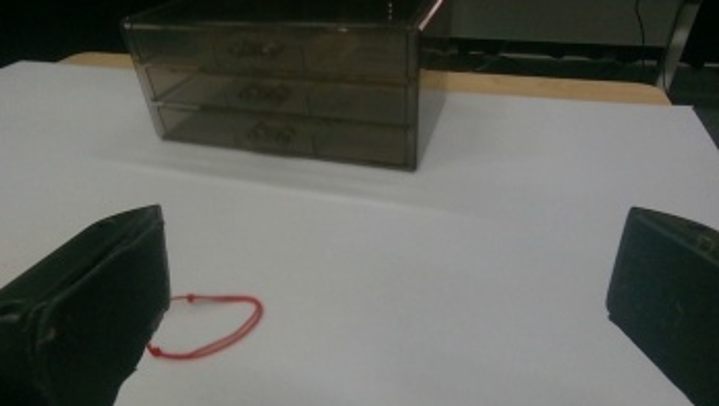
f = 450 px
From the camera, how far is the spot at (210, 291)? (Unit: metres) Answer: Depth: 0.255 m.
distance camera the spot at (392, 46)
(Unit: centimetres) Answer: Close to 28.4 cm.
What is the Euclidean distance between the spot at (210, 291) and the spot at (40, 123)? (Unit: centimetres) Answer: Around 33.2 cm.
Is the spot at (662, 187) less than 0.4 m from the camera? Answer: yep
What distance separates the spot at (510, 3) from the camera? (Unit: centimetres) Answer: It's 158.2 cm away.
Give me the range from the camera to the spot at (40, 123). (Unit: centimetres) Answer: 44.2 cm from the camera.
